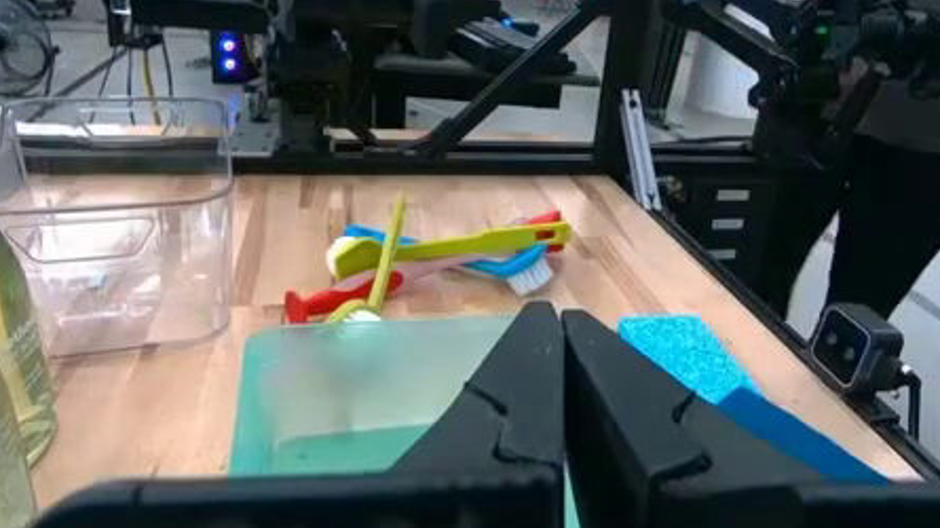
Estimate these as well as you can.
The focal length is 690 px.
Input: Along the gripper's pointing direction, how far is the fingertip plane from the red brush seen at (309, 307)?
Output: 13.7 inches
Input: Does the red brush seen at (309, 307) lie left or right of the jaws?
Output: Left
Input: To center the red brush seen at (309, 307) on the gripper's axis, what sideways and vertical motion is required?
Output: Left: 6.0 inches / down: 6.9 inches
